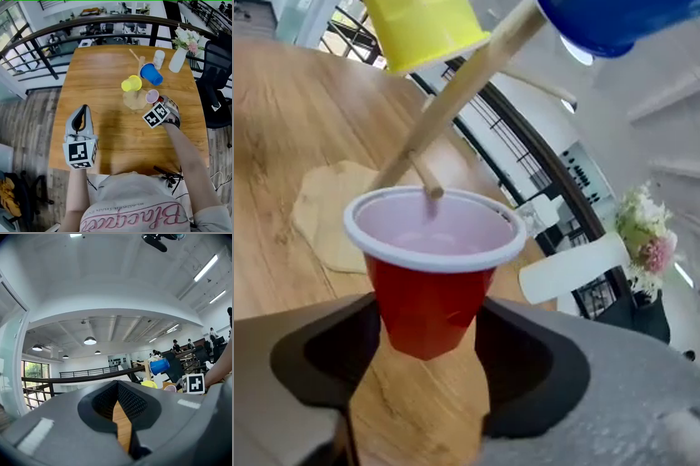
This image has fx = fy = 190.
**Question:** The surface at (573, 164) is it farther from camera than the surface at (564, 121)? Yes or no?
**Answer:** yes

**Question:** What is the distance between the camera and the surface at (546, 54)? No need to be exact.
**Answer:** roughly 4.1m

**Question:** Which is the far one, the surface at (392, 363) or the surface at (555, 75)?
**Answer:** the surface at (555, 75)

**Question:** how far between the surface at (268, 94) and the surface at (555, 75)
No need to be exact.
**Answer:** roughly 6.8m

